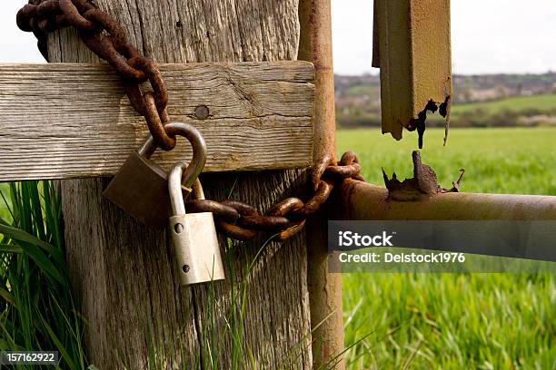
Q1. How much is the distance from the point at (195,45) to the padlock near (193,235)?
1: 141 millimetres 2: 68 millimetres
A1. 1

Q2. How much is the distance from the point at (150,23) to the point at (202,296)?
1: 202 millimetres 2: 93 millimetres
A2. 1

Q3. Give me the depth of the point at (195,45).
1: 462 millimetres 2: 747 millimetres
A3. 2

